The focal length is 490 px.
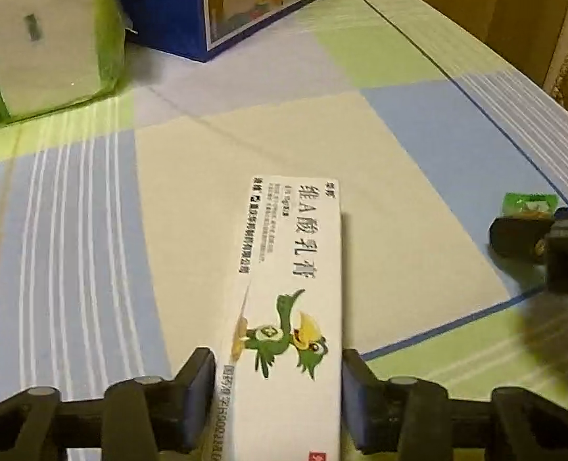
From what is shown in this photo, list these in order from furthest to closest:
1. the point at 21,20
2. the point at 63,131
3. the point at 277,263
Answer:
the point at 63,131
the point at 21,20
the point at 277,263

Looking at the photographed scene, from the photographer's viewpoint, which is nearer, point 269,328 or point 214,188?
point 269,328

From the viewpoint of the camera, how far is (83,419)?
9.0 centimetres

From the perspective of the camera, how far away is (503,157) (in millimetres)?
271

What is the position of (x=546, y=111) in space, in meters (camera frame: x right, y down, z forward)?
(0.190, -0.087, 0.313)

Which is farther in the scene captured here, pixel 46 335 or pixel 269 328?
pixel 46 335

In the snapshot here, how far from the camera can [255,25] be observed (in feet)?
1.193

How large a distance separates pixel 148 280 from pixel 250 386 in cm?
8.6

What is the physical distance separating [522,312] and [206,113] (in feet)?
0.677

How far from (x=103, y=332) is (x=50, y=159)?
0.125 m

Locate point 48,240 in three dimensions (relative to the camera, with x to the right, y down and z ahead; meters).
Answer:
(-0.112, 0.004, 0.215)

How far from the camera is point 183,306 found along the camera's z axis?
0.195 meters

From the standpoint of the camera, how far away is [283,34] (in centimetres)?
36.8

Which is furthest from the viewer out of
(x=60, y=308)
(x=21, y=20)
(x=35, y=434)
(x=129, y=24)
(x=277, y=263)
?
(x=129, y=24)

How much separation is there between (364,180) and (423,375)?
11.0 centimetres

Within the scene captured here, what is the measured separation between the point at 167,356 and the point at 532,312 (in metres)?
0.156

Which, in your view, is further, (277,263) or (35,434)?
(277,263)

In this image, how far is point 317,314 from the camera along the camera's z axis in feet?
0.497

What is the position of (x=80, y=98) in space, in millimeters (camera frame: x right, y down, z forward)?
(-131, -86, 290)

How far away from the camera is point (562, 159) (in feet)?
0.903

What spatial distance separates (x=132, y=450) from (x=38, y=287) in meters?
0.150

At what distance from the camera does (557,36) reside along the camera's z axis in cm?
75.5

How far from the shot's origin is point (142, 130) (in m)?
0.275
